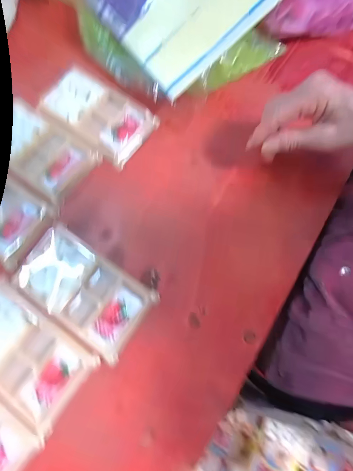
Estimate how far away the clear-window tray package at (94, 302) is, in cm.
27.7
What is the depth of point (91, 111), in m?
0.322
